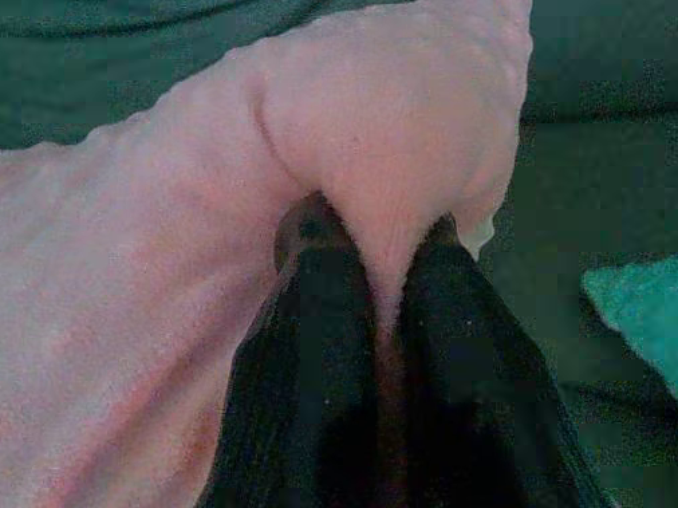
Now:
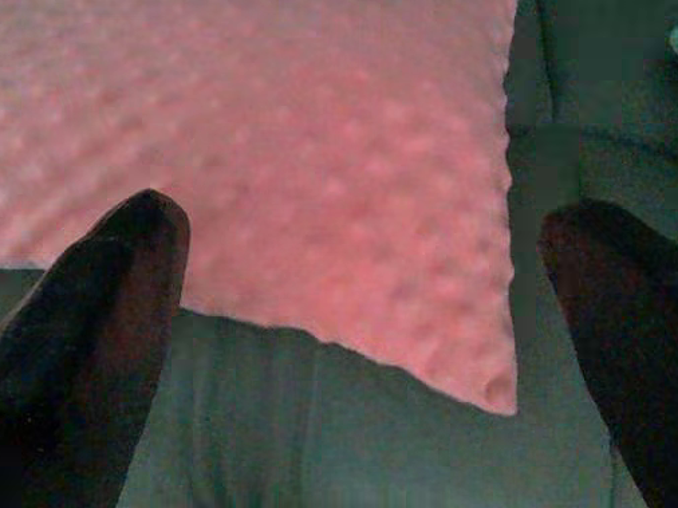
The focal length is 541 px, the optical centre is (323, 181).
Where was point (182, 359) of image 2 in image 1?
out of view
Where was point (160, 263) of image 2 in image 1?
on the gripper
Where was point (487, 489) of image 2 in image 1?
out of view
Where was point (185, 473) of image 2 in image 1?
out of view
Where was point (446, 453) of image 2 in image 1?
out of view
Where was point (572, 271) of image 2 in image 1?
on the gripper
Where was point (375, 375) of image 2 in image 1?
out of view
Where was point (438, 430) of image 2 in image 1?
out of view
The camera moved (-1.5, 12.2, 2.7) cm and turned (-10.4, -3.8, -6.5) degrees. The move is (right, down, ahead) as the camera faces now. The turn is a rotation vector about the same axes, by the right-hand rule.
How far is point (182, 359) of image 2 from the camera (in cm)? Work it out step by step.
Match in image 1: out of view, so can't triangulate
Depth ≈ 24.2 cm
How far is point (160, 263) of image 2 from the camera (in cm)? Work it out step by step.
Match in image 1: it moves with the camera, so can't triangulate
Depth ≈ 8.4 cm
